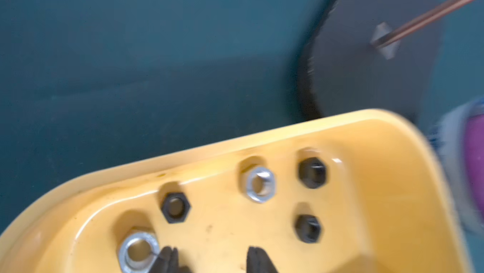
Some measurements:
Say the depth of the black nut @ [175, 207]. Answer: About 6.2 in.
Jaw opening for the black nut @ [175, 207]? Answer: Approximately 0.7 in.
